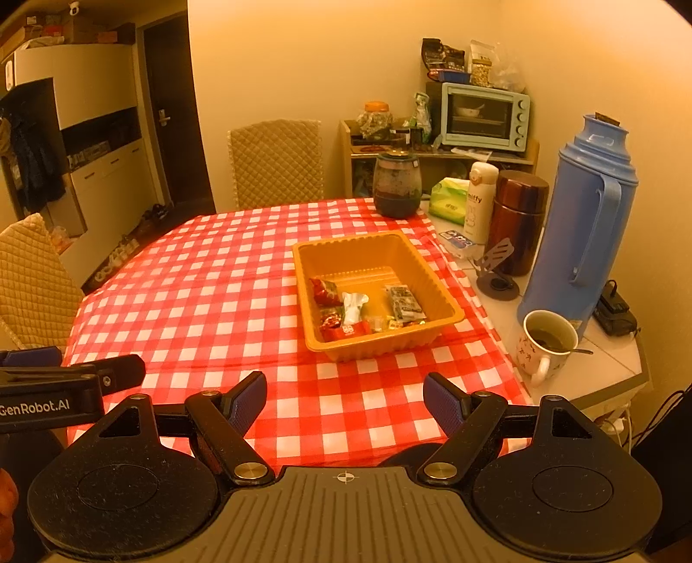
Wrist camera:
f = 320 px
Given pixel 548,403 and the orange tray near 415,256, the farther one from the lens is the orange tray near 415,256.
Depth comparison of the blue thermos near 584,217 and pixel 296,371: the farther is pixel 296,371.
Measured point to point, the red checked tablecloth near 208,303 and the toaster oven near 485,115 are 138.4 cm apart.
Measured from the camera, the brown flask near 519,217 is 52.8 cm away.
The distance between the lens and the spoon near 582,351 is 41.5 cm.
Of the red checked tablecloth near 208,303 and the toaster oven near 485,115, the one in front from the camera's view is the red checked tablecloth.
The depth of pixel 141,280 exceeds that of pixel 534,495 by 59.1 cm.
